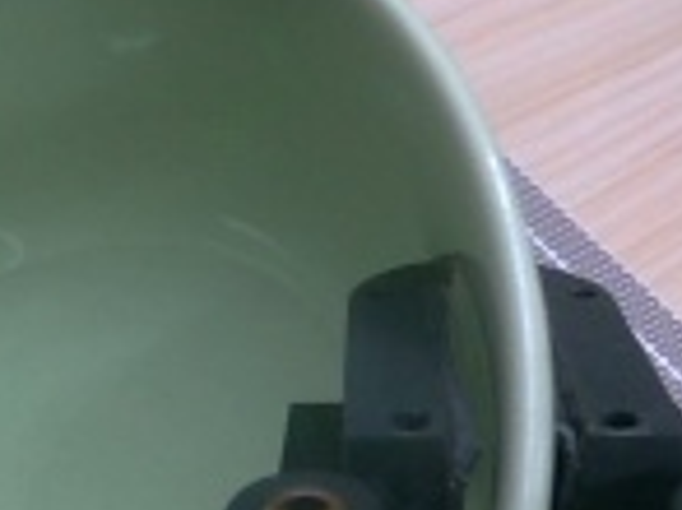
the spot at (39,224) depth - 17.2 cm
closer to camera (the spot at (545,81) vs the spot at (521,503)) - The spot at (521,503)
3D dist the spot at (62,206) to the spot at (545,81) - 14.4 cm
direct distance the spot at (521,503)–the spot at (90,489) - 10.9 cm
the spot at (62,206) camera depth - 17.1 cm
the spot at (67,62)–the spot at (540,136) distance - 13.2 cm
